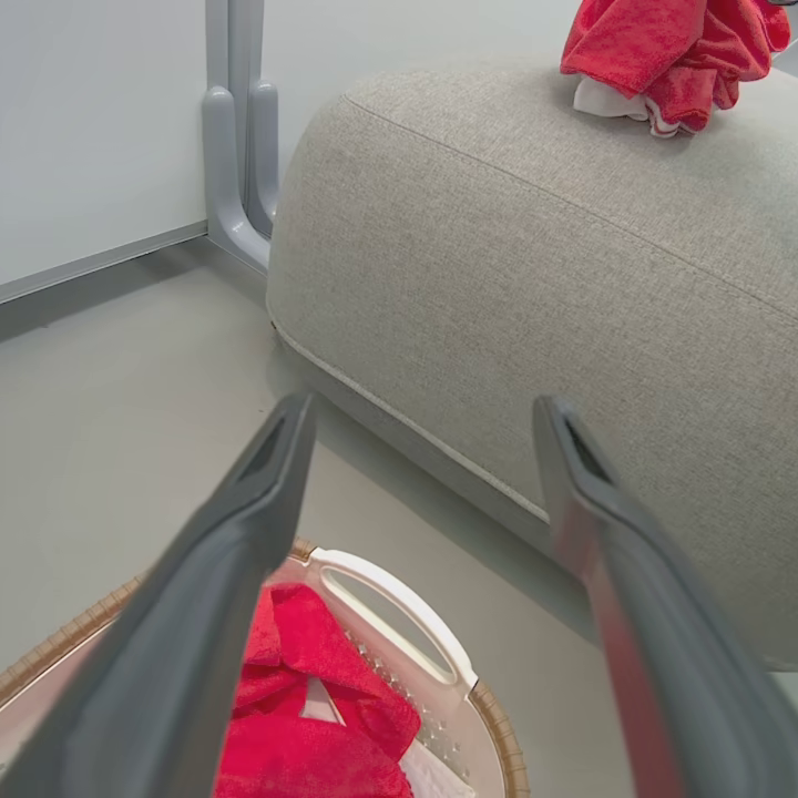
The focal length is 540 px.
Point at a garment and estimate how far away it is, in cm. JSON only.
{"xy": [671, 51], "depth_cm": 33.1}
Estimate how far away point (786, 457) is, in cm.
30.0
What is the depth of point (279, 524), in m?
0.08
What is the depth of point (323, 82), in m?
0.72
